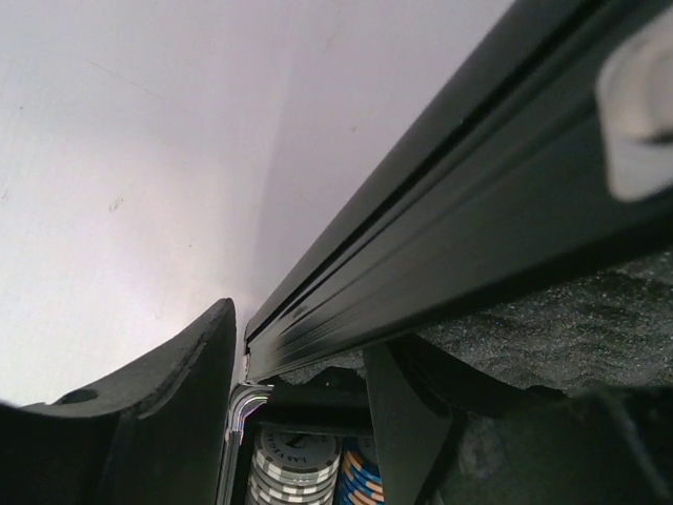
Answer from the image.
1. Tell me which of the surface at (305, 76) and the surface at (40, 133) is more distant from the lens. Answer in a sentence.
In terms of distance to the camera, between the surface at (305, 76) and the surface at (40, 133) the larger belongs to the surface at (305, 76).
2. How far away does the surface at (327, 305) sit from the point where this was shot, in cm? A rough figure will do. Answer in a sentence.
From where the picture was taken, the surface at (327, 305) is about 10 cm away.
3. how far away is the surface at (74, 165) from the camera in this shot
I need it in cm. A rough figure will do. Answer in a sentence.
The camera depth at the surface at (74, 165) is 20 cm.
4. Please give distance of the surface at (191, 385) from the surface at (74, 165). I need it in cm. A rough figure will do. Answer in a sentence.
The actual distance between the surface at (191, 385) and the surface at (74, 165) is close to 16 cm.
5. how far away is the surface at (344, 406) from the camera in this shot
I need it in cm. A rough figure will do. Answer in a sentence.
The z-distance from the camera to the surface at (344, 406) is 20 cm.
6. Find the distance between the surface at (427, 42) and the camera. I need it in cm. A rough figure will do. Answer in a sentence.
Along the camera's viewing axis, the surface at (427, 42) is 24 cm out.
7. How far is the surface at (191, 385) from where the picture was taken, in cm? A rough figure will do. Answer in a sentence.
From the viewpoint of this photo, the surface at (191, 385) is 8 cm away.
